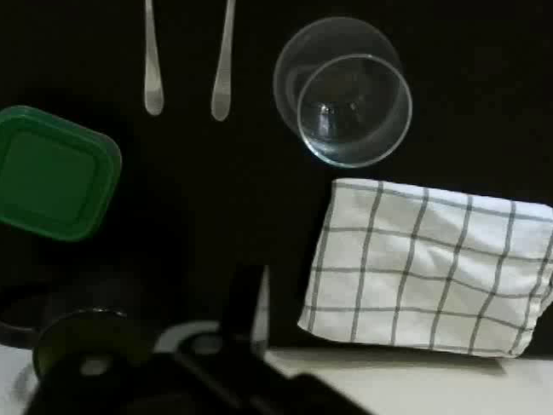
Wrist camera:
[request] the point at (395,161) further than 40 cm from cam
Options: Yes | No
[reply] Yes
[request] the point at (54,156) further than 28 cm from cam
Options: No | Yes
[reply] Yes
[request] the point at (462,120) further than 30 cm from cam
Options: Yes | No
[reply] Yes
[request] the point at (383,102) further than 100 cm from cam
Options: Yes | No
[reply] No
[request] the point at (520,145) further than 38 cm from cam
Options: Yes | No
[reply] Yes
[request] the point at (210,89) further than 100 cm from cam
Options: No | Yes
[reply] No
